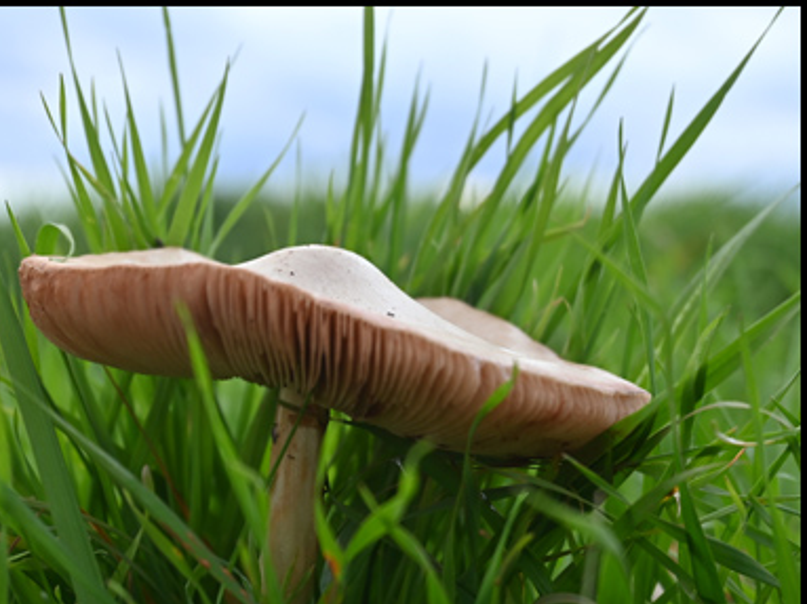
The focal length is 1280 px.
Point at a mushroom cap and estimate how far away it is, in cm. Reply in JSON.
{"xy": [323, 341], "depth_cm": 18.5}
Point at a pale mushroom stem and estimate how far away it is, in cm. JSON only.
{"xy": [291, 504], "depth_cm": 22.1}
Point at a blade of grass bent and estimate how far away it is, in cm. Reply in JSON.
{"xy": [47, 457], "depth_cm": 18.9}
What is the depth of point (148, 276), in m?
0.18
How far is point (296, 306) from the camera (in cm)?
18.1
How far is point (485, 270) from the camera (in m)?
0.26
